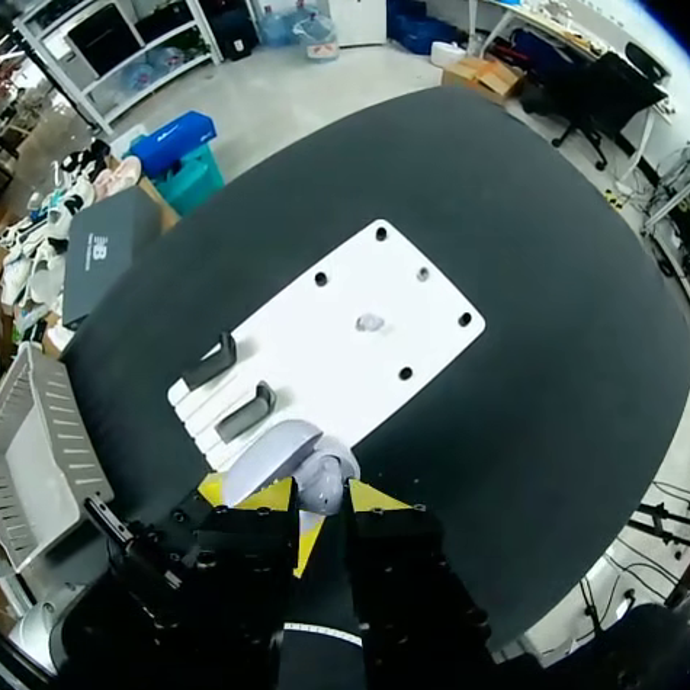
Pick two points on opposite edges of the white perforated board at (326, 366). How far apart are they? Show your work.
Actual span ~ 15.8 cm
Edge pixels: (271, 299), (375, 426)
Span in the image = sqrt((375 - 271)**2 + (426 - 299)**2) = 164 px
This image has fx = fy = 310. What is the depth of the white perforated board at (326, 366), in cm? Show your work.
Distance from the camera = focal length * actual span / span in the image = 310 * 15.8 / 164 = 29.9 cm
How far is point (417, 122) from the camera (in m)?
0.33
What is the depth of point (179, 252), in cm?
33.5
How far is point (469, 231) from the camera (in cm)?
29.3
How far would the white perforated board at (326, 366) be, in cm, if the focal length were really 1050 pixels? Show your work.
Distance from the camera = focal length * actual span / span in the image = 1050 * 15.8 / 164 = 101.2 cm
